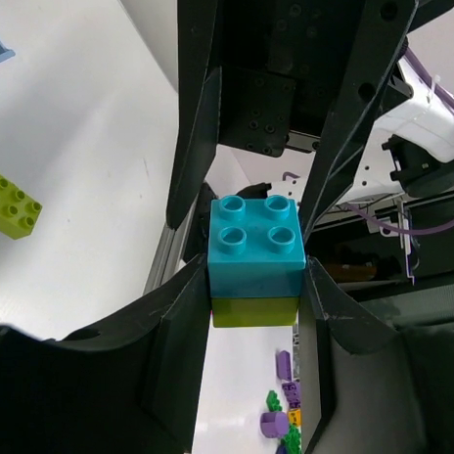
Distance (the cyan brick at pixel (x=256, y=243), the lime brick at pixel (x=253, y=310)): 1 in
